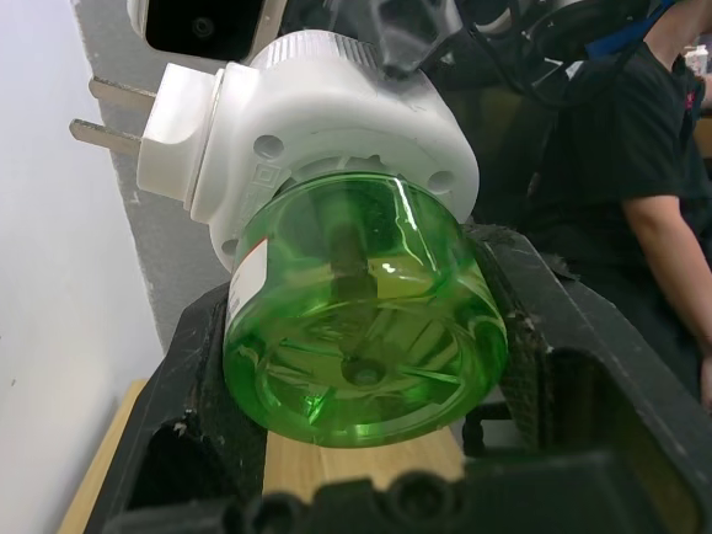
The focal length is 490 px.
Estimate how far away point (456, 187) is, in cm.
9.8
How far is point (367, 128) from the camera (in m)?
0.089
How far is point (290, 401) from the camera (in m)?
0.078
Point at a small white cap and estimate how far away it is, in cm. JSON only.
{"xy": [175, 134], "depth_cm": 9.7}
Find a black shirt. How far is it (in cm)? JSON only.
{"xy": [620, 147], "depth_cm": 85.9}
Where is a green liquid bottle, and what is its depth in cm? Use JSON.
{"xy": [365, 337], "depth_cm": 7.2}
